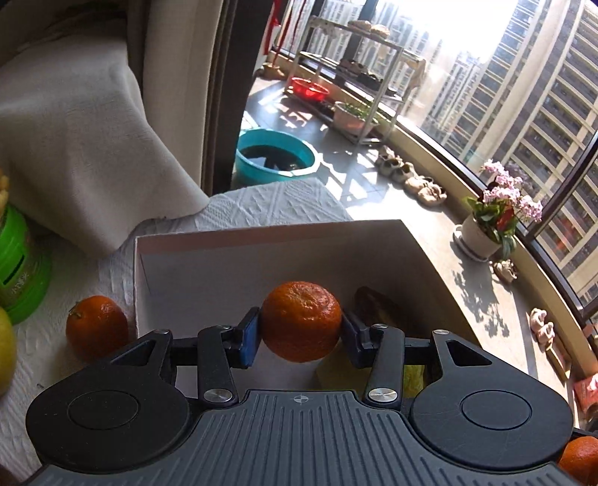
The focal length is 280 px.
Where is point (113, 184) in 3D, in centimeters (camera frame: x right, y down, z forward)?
(-13.0, -4.3, 16.1)

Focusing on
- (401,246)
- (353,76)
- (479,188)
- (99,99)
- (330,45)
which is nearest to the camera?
(99,99)

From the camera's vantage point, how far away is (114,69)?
0.512ft

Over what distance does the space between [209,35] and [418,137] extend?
1.83m

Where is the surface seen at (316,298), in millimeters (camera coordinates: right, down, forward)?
(8, 23, 123)

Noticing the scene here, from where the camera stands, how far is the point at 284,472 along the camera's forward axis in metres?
0.04

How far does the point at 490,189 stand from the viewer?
123.5 cm

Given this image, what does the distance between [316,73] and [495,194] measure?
1870 millimetres

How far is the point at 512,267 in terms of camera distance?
132.2 centimetres

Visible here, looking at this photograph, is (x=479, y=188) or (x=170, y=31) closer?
(x=170, y=31)

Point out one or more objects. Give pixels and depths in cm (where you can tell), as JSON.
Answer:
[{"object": "open white box", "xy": [262, 239], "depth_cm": 17.3}, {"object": "tangerine", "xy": [301, 322], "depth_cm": 11.7}, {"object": "worktop", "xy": [262, 202], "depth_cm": 28.2}, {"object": "loose orange", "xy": [96, 327], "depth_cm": 12.8}, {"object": "green container", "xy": [19, 277]}]

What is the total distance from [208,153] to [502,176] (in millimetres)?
1417

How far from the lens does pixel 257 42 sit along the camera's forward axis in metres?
0.65

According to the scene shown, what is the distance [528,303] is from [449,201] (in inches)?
33.56

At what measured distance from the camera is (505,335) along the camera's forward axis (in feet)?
3.43

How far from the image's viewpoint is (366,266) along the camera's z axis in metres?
0.24

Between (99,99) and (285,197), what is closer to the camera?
(99,99)

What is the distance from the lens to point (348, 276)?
0.801 ft
